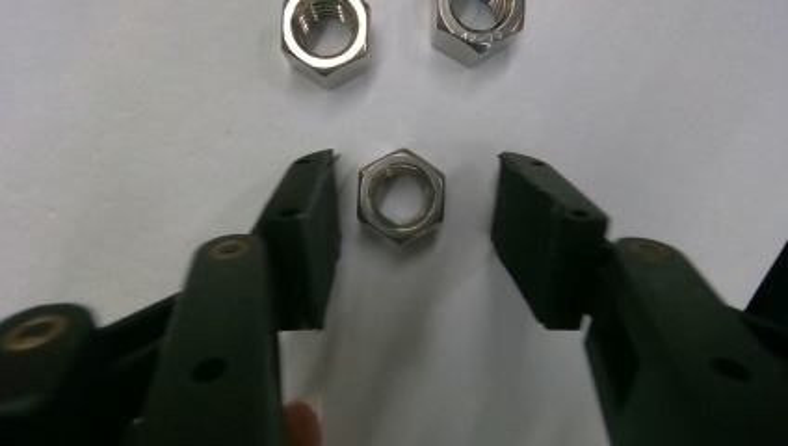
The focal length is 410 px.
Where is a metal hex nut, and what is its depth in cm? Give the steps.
Pixel: (335, 69)
Endpoints: (283, 44), (367, 44)
Apparent size = 367 - 283 = 84 px
Actual size ≈ 2.0 cm
Depth = focal length × actual size / apparent size = 410 × 2.0 / 84 = 9.8 cm
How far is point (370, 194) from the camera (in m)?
0.099
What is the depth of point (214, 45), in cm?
10.7
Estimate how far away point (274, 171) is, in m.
0.108
